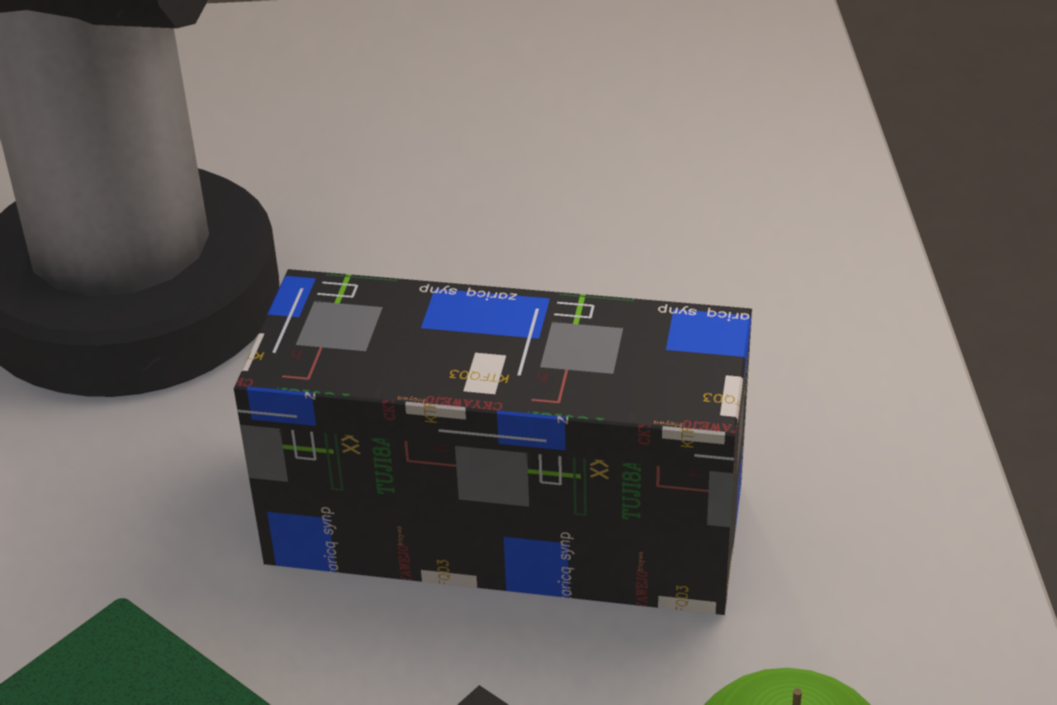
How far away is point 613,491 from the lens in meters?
0.64

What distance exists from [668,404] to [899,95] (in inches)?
68.79

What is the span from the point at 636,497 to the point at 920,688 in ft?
0.39

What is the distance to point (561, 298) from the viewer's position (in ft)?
2.19

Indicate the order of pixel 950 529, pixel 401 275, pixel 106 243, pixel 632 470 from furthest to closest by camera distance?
pixel 401 275, pixel 106 243, pixel 950 529, pixel 632 470

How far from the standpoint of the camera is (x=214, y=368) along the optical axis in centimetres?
77.6

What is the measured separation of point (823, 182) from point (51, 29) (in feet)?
1.22

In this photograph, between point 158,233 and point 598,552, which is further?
point 158,233

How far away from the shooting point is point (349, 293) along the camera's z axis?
26.51 inches

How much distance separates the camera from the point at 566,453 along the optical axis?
0.63m

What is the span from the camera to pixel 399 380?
2.083ft

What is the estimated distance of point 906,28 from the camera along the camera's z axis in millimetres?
2411

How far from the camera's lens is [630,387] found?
24.75 inches

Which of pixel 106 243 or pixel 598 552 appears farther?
pixel 106 243

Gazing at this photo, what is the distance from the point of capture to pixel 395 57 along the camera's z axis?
3.196ft

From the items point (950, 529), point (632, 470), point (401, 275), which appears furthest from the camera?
point (401, 275)

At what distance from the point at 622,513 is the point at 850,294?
21.5 cm

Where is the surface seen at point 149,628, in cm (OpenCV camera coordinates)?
(-12.9, 9.4, 63.0)

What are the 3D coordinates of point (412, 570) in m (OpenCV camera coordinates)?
(-0.043, 0.080, 0.678)

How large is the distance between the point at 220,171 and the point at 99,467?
210 millimetres

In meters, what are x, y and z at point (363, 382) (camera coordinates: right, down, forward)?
(-0.056, 0.010, 0.635)

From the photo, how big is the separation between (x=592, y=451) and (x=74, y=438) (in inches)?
9.44
